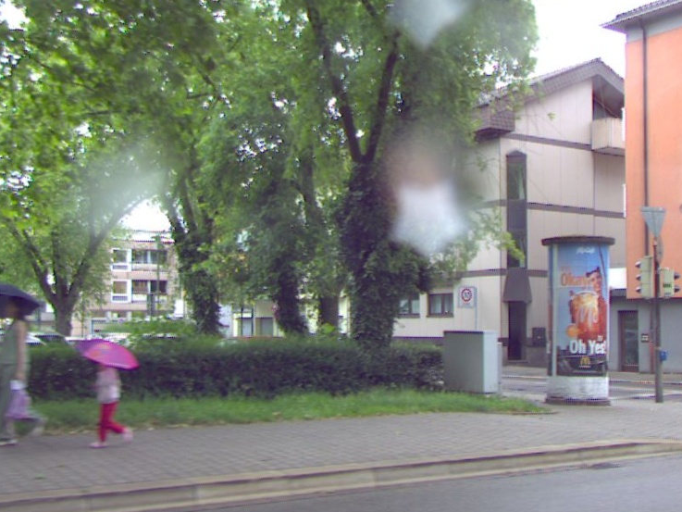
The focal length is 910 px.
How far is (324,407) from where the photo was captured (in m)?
13.1

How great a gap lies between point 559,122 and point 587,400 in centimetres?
2560

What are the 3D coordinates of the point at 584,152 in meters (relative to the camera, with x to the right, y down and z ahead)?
(10.81, -4.41, 41.63)

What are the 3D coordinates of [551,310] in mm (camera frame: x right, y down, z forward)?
(4201, 1072, 18446)

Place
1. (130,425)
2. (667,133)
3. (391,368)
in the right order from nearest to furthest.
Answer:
(130,425) < (391,368) < (667,133)

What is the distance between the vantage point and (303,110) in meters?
16.7

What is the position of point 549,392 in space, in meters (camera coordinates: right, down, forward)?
(4.14, 2.63, 18.35)

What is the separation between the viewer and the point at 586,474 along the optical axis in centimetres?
937

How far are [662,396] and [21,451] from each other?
13553 millimetres

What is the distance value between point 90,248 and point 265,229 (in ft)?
77.0

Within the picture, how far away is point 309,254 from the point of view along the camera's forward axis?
2090 centimetres

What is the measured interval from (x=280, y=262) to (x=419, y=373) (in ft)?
16.4

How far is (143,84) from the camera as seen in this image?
14.1 m

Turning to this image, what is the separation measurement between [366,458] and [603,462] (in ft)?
8.85

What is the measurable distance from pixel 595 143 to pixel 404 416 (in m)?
32.5

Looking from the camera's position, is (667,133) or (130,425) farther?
(667,133)

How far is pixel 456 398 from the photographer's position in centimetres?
1450

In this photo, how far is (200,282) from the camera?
29.2m

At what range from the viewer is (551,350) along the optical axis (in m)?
18.4

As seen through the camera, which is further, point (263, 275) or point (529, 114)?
point (529, 114)

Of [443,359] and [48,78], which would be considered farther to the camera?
[443,359]

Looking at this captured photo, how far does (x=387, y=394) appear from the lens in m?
14.6

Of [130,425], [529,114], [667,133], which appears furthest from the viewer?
[529,114]
